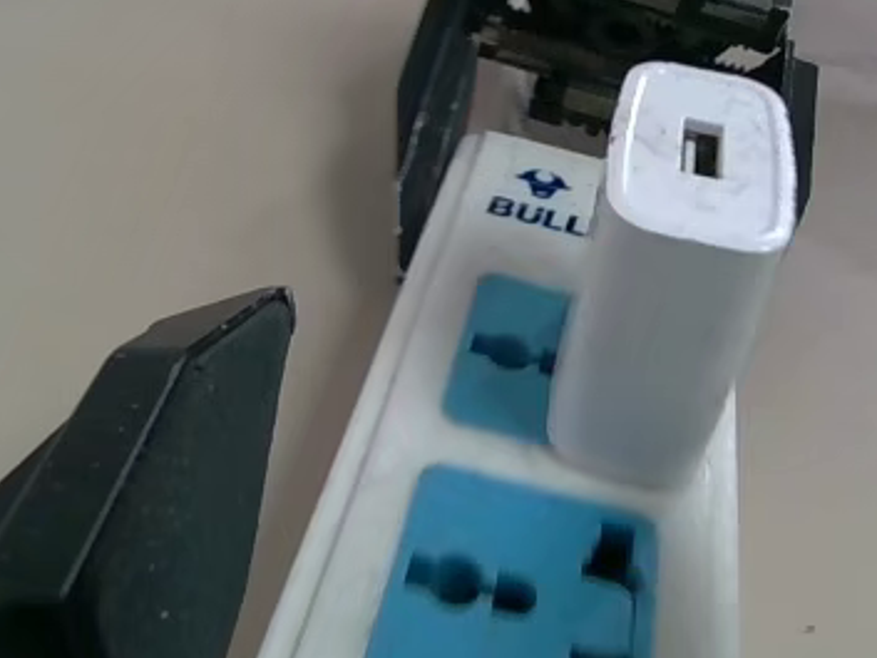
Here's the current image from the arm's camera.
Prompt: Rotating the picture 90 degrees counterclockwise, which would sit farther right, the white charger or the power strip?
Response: the power strip

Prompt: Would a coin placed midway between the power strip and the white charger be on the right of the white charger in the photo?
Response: no

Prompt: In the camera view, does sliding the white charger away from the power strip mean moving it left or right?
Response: right

